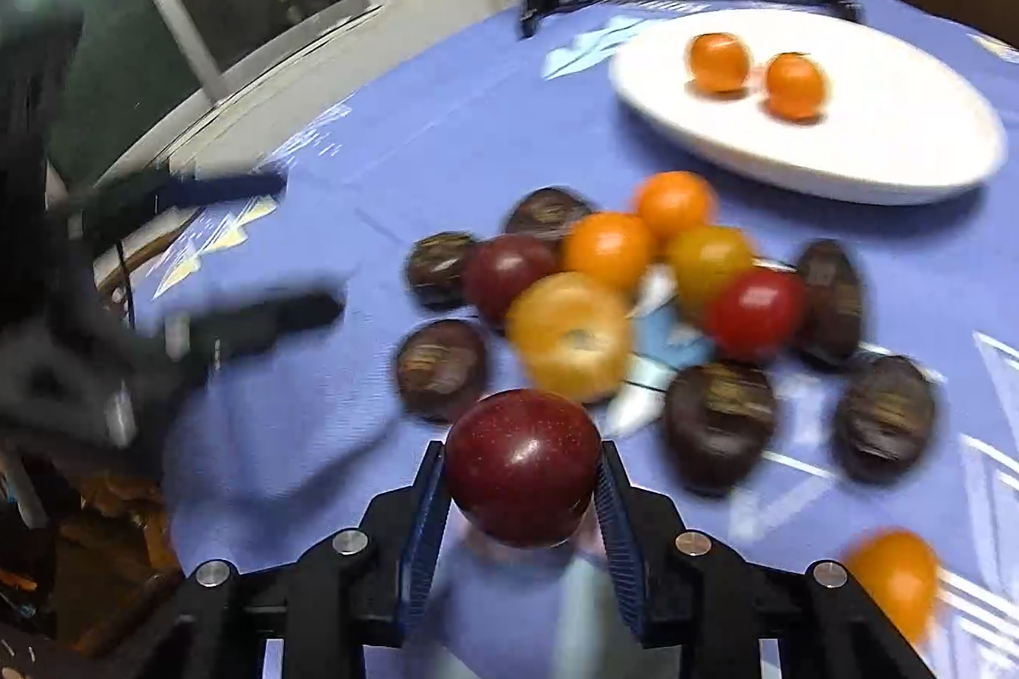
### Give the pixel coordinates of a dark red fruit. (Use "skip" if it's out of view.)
[521, 465]

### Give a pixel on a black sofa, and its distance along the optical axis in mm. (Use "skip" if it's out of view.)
skip

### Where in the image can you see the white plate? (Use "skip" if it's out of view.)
[903, 152]

